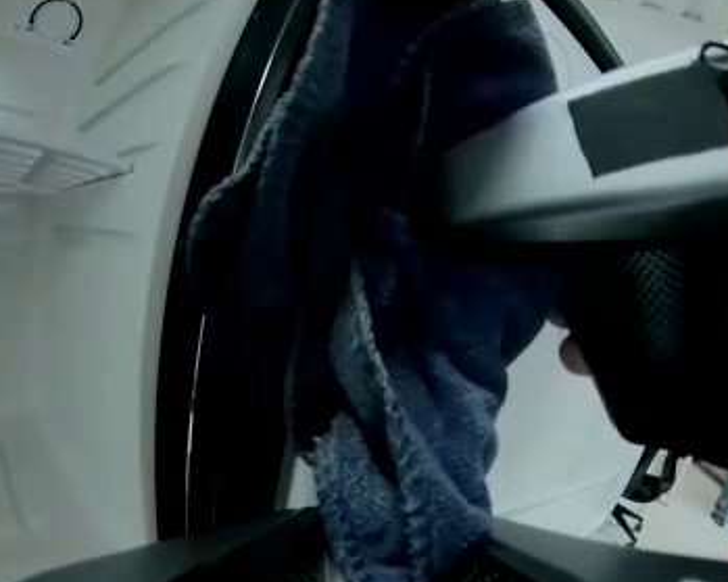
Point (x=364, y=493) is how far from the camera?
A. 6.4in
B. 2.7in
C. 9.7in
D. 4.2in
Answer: B. 2.7in
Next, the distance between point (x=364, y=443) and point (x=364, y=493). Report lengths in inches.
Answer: 0.5in
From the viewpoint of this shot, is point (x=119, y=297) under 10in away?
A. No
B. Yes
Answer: B. Yes
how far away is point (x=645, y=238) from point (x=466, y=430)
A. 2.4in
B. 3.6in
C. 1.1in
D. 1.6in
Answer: A. 2.4in
